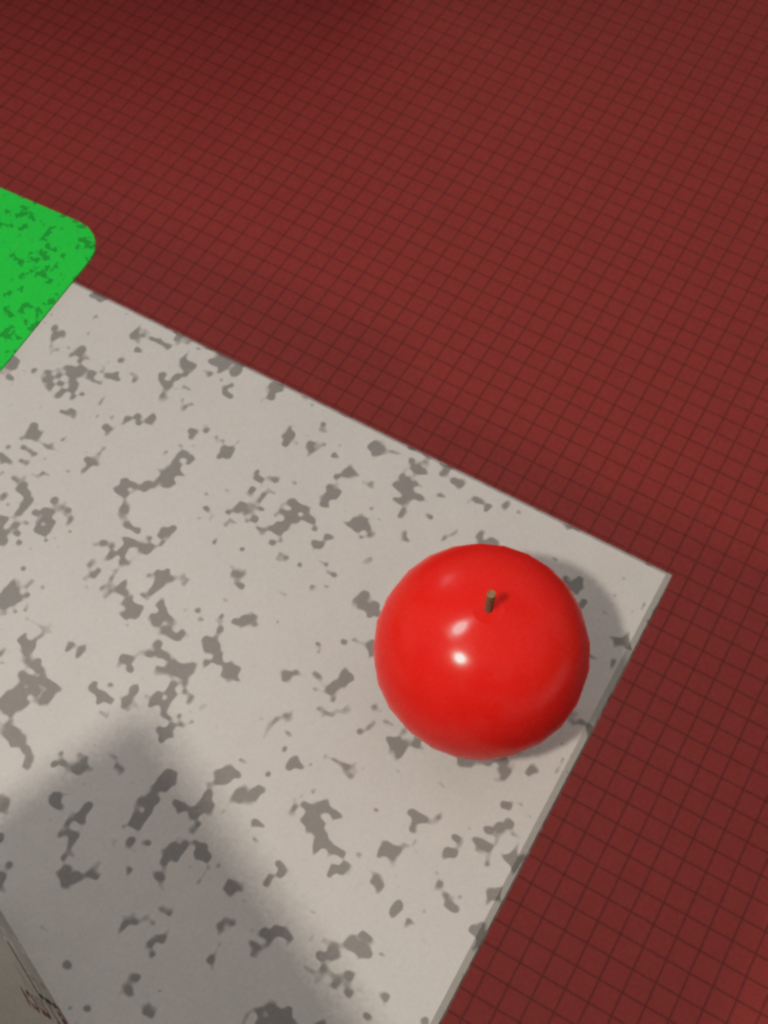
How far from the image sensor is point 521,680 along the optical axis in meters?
0.360

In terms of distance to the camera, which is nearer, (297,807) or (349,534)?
(297,807)

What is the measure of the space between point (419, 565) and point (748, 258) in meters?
1.457

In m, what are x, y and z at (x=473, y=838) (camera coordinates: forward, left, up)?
(0.392, -0.027, -0.099)

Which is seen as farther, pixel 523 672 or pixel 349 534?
pixel 349 534

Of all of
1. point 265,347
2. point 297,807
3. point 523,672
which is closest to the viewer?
point 523,672

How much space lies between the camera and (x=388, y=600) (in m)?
0.385

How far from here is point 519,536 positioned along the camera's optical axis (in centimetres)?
44.3

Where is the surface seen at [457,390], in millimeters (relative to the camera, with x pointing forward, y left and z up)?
(1613, -92, 152)

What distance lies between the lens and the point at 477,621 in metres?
0.362

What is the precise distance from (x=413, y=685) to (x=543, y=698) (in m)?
0.037

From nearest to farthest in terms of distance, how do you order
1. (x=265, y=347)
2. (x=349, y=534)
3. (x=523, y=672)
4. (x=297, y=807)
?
(x=523, y=672)
(x=297, y=807)
(x=349, y=534)
(x=265, y=347)

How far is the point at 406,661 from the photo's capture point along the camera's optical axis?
14.45 inches

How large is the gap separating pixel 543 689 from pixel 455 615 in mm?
32

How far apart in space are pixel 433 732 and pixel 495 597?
4.3cm

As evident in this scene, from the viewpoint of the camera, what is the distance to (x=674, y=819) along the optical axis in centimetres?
135.2

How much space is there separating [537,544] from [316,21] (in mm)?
1677

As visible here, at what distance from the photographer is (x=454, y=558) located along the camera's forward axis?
0.378 m

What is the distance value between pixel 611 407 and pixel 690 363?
0.125 m

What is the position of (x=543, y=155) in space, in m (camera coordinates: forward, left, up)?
(1.805, -0.223, 0.499)

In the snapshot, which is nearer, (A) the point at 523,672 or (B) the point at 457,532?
(A) the point at 523,672

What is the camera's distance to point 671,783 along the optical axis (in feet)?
4.496

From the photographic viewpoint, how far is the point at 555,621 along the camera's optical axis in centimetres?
36.7
